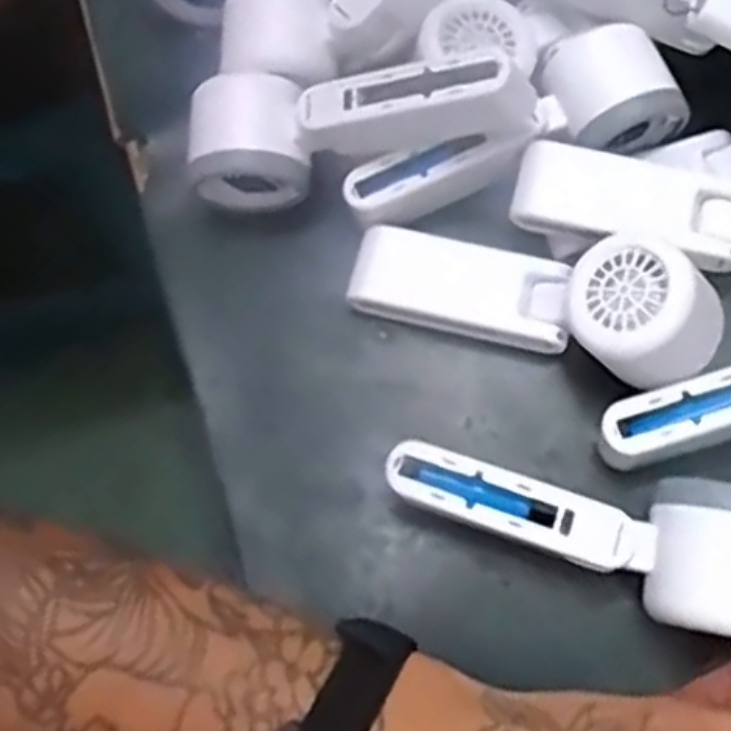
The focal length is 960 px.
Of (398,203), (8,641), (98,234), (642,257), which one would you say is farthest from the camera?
(98,234)

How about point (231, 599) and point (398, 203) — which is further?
point (398, 203)

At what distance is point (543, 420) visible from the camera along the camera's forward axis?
44.7cm

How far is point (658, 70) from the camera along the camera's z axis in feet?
1.38

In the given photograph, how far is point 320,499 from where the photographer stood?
44.8 centimetres

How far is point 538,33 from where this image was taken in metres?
0.44

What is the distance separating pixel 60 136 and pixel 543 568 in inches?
21.16

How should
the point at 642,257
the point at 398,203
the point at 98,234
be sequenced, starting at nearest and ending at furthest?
1. the point at 642,257
2. the point at 398,203
3. the point at 98,234

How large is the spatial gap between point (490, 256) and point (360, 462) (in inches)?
4.27

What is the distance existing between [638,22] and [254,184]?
0.662 feet

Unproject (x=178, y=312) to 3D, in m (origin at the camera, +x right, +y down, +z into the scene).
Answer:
(-0.088, -0.027, 0.465)

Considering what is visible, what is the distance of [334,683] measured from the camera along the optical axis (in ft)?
1.15

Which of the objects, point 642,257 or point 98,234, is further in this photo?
point 98,234

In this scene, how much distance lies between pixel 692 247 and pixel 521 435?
0.12 metres

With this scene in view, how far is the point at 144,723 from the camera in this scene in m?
0.35

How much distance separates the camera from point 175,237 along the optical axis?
457mm

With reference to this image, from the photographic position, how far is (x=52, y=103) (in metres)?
0.72

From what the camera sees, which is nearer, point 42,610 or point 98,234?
point 42,610

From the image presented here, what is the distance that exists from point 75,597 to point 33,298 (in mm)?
625

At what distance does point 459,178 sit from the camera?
1.440 ft

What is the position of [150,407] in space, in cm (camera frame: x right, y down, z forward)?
(-24.0, 4.0, 112.2)

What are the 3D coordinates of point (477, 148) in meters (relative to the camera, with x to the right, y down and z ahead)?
(0.052, -0.100, 0.429)

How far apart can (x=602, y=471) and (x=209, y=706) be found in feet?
0.62
